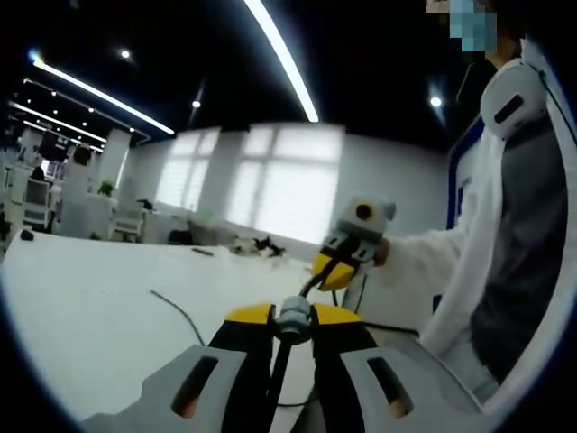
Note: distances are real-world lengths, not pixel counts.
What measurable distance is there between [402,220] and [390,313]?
120.2 cm

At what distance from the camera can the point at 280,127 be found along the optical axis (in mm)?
2710

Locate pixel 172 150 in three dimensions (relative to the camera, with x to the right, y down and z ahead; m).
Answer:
(-2.565, -1.469, 3.379)

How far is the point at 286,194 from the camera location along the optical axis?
256.6 cm

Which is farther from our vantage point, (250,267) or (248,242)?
(248,242)

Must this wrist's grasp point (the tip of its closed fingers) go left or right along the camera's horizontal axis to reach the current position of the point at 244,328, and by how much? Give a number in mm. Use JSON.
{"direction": "left", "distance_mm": 24}

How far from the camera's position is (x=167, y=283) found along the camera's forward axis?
1.996 ft

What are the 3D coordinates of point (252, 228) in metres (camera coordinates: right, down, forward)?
(-0.533, 0.151, 2.645)

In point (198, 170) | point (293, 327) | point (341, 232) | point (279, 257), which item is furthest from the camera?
point (198, 170)

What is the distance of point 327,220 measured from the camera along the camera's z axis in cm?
236.8

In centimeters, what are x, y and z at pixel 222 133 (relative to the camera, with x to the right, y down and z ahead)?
(-123.0, -152.1, 302.7)

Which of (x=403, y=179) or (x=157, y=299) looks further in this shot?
(x=403, y=179)

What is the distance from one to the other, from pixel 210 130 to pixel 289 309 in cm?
379.0

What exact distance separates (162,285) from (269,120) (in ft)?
9.398

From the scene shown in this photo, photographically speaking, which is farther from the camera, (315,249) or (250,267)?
(315,249)

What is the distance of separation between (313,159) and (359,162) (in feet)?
2.058

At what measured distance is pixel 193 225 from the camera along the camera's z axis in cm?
255.4

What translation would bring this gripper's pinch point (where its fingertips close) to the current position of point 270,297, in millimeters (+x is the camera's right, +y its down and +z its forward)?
(-98, 302, 696)

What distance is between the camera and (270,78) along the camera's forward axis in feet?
7.076

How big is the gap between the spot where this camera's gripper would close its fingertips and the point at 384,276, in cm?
28.6

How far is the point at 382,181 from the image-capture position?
7.206 ft

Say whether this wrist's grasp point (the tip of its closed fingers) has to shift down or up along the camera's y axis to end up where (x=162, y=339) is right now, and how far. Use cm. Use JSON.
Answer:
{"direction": "down", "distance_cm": 23.2}

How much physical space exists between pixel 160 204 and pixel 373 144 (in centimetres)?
403.0

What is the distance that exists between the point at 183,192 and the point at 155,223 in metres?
0.893

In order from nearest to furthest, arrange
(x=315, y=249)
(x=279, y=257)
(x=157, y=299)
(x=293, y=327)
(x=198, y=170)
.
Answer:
(x=293, y=327) < (x=157, y=299) < (x=279, y=257) < (x=315, y=249) < (x=198, y=170)

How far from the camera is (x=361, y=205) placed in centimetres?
27.3

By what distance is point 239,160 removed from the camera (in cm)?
284.7
